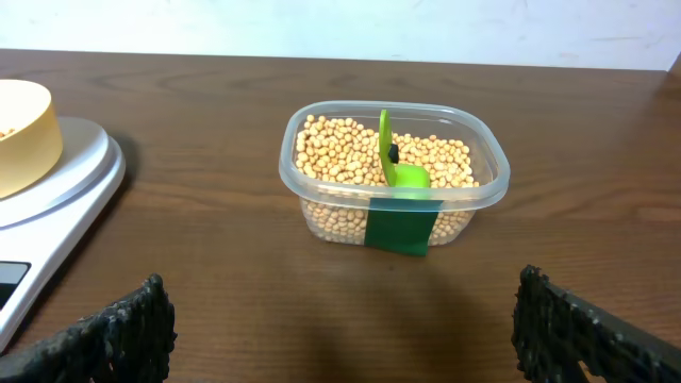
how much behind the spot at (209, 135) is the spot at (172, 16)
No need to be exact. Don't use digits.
thirteen centimetres
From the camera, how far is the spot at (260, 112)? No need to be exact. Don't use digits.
forty-two centimetres
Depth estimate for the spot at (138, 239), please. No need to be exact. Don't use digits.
twenty-seven centimetres
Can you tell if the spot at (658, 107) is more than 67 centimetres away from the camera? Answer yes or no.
no
